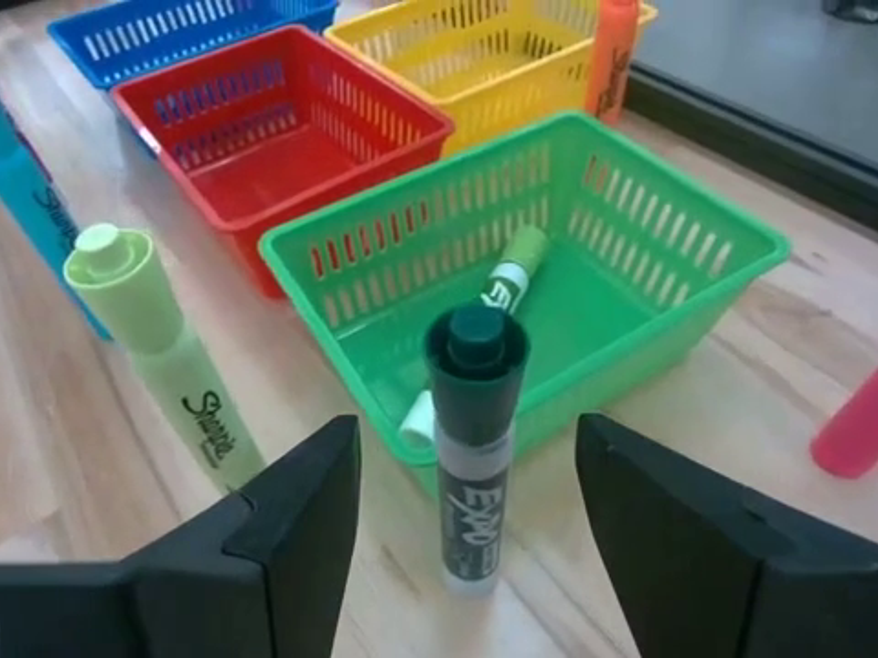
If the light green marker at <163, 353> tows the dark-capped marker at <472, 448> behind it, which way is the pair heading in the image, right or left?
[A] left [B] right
[A] left
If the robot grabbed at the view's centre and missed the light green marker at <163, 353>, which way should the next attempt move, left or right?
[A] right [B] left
[B] left
